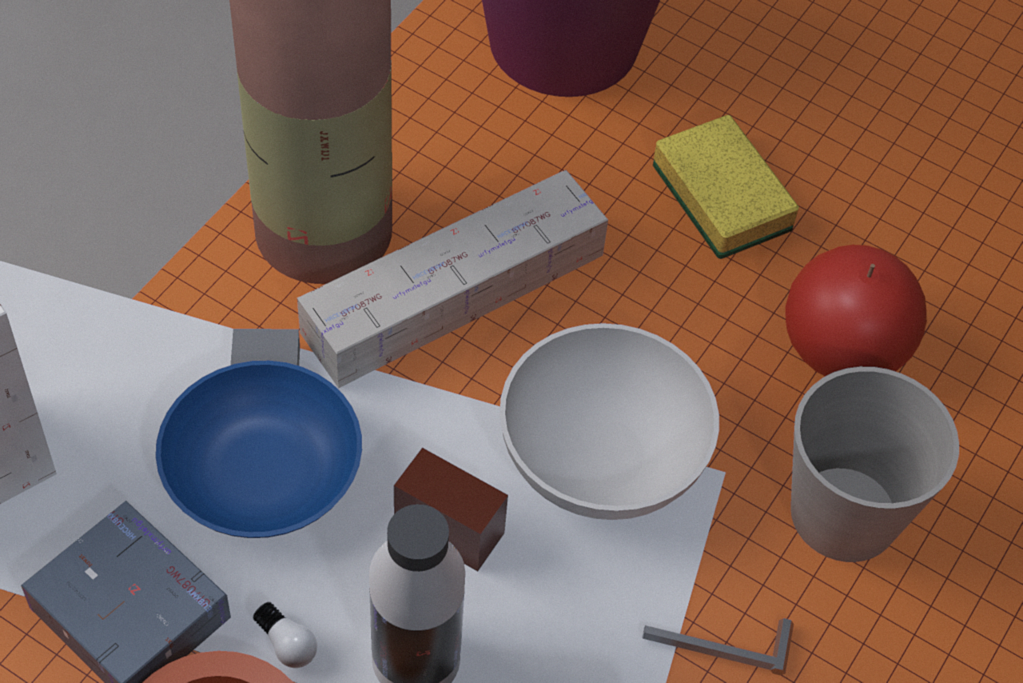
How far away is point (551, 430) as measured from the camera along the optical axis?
3.546 feet

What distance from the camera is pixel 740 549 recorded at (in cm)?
104.9

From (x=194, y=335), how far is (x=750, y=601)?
372 mm

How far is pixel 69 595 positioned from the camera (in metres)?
0.978

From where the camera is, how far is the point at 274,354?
108.6 centimetres

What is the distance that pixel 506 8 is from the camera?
3.853 ft

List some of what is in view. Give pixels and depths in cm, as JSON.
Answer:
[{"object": "box", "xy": [126, 599], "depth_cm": 97.9}, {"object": "hex key", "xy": [729, 651], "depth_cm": 100.3}]

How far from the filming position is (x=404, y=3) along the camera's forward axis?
2.229 metres

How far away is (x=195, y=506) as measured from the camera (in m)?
1.028

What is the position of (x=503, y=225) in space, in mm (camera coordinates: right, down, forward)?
(-5, -72, 1124)

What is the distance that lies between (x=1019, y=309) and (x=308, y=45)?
491 mm

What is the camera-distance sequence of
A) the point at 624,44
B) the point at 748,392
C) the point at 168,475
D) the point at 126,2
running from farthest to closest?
the point at 126,2 → the point at 624,44 → the point at 748,392 → the point at 168,475

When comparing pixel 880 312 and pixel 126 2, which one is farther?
pixel 126 2

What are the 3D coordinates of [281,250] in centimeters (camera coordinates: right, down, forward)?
(-14.2, -5.6, 112.2)

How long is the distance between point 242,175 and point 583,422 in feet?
3.494

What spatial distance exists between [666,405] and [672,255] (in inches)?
4.97

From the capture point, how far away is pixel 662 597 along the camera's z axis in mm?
1028

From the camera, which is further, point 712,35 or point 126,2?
point 126,2
